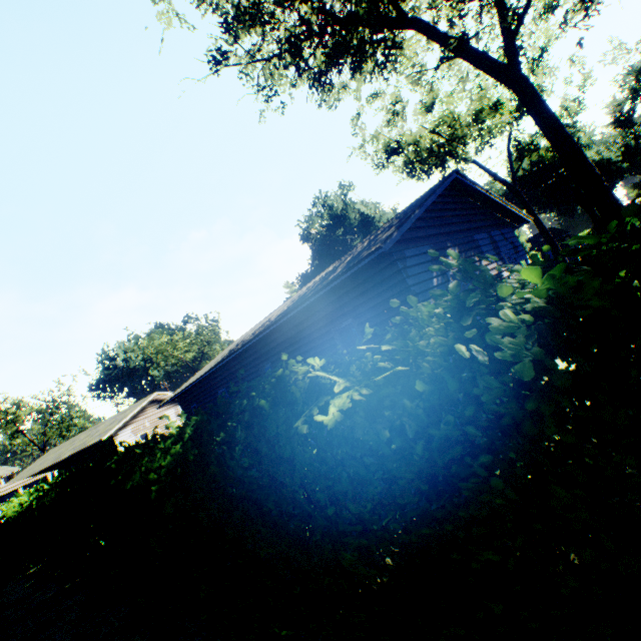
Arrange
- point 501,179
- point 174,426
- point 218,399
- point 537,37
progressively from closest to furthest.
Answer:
1. point 218,399
2. point 174,426
3. point 537,37
4. point 501,179

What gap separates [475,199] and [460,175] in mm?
1999

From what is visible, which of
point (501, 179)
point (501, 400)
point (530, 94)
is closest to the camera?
point (501, 400)

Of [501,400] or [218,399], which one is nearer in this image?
[501,400]

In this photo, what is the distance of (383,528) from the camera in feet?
7.38

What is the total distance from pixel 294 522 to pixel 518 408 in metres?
2.44

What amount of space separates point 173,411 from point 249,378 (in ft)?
80.5

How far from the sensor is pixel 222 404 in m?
3.02

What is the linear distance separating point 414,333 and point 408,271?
6.14 metres

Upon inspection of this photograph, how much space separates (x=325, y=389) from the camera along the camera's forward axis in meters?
2.71

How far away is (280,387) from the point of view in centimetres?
262

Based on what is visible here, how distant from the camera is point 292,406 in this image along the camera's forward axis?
2586 mm

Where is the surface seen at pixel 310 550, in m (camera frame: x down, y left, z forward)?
(2.07, 0.09, 2.88)

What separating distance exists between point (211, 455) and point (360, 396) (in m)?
2.75

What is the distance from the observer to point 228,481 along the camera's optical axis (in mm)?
3875

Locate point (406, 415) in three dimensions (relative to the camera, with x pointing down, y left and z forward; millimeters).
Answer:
(578, -523, 1956)

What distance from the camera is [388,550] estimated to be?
229cm

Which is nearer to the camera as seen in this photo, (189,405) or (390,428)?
(390,428)

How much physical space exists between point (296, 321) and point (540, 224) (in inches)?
1017

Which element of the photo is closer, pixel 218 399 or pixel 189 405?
pixel 218 399

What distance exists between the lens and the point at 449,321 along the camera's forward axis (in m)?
2.20

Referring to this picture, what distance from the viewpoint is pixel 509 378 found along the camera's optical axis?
1.63 m

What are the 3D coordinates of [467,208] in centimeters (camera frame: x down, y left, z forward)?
(-422, -555, 1212)
